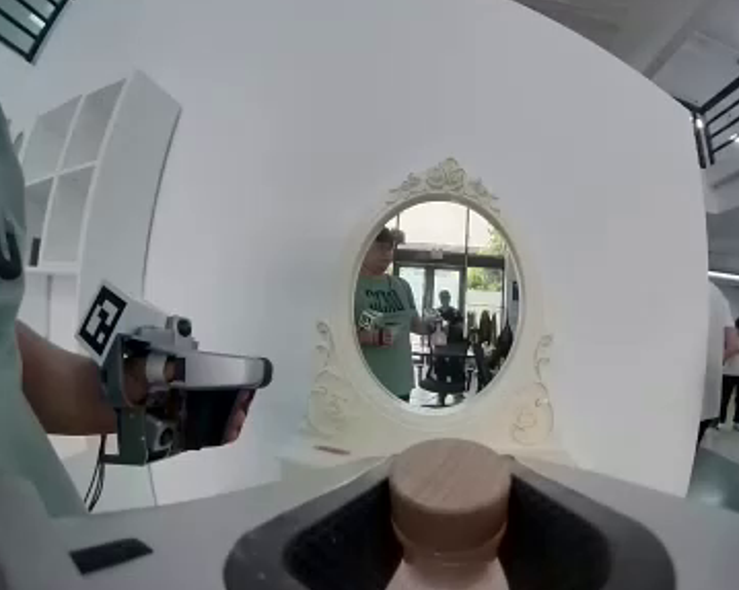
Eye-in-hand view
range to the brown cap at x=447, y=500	2.9 in
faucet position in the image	Faucet not found
